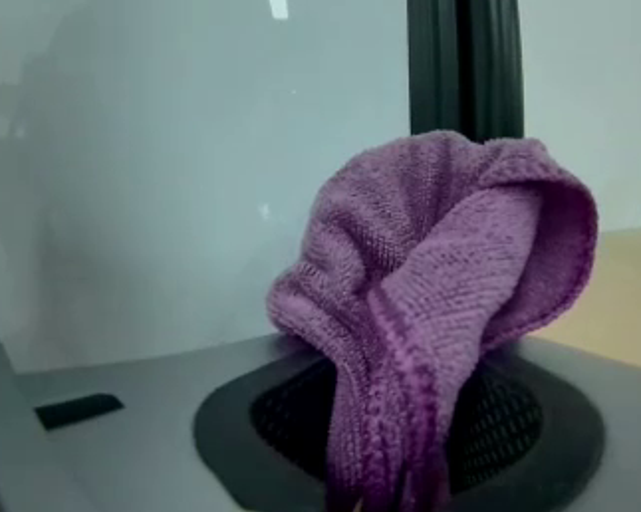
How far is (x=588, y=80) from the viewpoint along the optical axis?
0.487 metres

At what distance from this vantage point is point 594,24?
0.424 m

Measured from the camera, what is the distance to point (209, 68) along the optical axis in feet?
1.538

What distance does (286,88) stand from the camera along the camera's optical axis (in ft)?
1.538

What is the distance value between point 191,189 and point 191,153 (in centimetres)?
6.3

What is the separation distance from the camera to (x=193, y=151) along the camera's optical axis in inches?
20.28

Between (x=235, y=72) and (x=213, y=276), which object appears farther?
(x=213, y=276)

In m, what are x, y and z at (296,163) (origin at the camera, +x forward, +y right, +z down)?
(0.505, -0.045, -0.154)

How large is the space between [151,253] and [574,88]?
1.062m

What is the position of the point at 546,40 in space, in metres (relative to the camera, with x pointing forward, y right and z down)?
(0.489, 0.566, -0.542)

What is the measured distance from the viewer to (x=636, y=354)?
0.246 meters

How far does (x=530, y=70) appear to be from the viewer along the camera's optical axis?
52.9 centimetres

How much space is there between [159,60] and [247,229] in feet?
1.155

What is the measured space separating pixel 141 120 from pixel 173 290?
0.318m

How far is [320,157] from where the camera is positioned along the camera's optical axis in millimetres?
499

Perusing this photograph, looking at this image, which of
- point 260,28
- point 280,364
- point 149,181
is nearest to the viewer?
point 280,364

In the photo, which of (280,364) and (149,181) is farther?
(149,181)

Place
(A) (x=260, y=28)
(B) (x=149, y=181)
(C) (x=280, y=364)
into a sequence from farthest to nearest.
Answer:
(B) (x=149, y=181), (A) (x=260, y=28), (C) (x=280, y=364)

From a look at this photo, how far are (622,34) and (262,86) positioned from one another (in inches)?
38.70

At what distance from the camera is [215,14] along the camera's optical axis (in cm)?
43.9

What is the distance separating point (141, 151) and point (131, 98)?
4.07 inches

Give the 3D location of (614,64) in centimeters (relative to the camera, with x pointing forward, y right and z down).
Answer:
(44.4, 78.4, -49.0)
